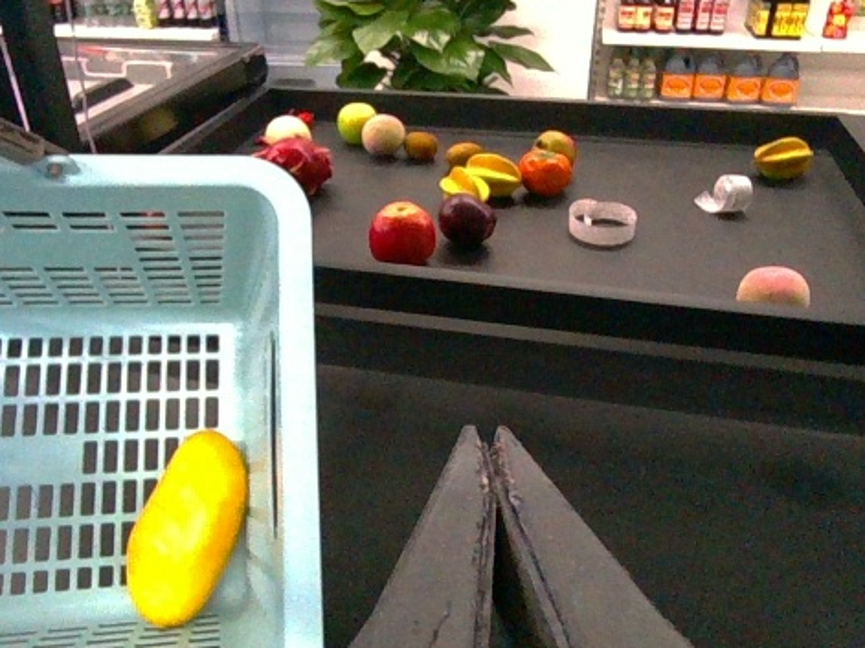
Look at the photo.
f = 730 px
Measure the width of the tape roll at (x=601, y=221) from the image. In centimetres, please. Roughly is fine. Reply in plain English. The width of the tape roll at (x=601, y=221) is 10 centimetres.
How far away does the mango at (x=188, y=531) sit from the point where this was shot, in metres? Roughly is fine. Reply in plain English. The range from the camera to the mango at (x=188, y=531) is 0.45 metres.
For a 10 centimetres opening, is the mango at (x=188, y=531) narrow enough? yes
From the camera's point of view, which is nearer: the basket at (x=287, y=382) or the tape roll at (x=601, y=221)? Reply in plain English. Weighing the basket at (x=287, y=382) against the tape roll at (x=601, y=221) for camera distance, the nearer is the basket.
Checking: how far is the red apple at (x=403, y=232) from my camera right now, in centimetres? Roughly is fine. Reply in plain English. The red apple at (x=403, y=232) has a depth from the camera of 100 centimetres.
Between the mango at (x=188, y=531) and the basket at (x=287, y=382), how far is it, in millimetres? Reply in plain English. In the real scene, the basket at (x=287, y=382) and the mango at (x=188, y=531) are separated by 162 millimetres, point to point.
